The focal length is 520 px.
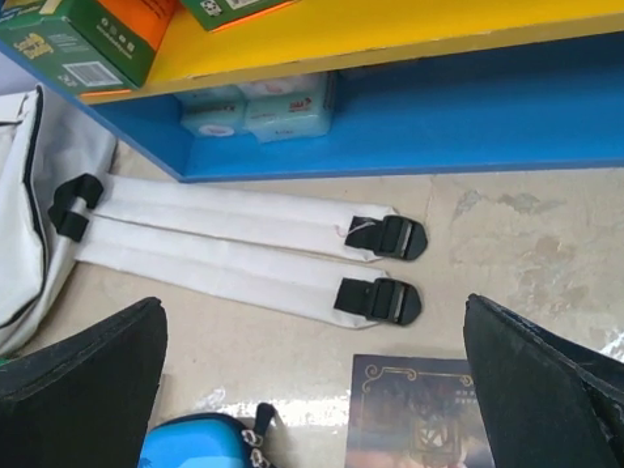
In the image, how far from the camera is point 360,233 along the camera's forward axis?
391 millimetres

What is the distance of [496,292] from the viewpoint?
0.337 meters

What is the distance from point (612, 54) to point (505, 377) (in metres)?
0.332

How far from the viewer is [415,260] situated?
0.370 meters

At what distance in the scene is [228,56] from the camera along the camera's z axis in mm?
322

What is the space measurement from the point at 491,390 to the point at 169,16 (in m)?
0.332

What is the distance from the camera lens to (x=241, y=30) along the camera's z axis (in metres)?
0.324

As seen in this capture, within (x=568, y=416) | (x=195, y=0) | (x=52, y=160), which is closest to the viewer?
(x=568, y=416)

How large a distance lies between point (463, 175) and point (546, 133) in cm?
6.2

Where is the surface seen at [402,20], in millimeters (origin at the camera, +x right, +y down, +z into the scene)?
(48, -113, 273)

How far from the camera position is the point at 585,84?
1.163 feet

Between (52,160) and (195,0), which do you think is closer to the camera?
(195,0)

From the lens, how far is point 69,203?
50.9 cm

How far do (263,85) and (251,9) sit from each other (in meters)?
0.104

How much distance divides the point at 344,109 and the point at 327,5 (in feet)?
0.454

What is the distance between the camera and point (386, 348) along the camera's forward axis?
0.354 m

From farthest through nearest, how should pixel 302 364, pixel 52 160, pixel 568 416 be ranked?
pixel 52 160, pixel 302 364, pixel 568 416

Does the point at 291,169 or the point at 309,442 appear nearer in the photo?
the point at 309,442

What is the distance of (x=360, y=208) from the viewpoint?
0.404 meters

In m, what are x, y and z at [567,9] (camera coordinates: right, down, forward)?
(0.117, -0.103, 0.234)

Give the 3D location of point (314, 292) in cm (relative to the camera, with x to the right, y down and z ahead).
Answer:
(0.2, 4.5, 39.4)

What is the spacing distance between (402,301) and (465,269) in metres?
0.048

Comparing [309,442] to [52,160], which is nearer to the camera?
[309,442]
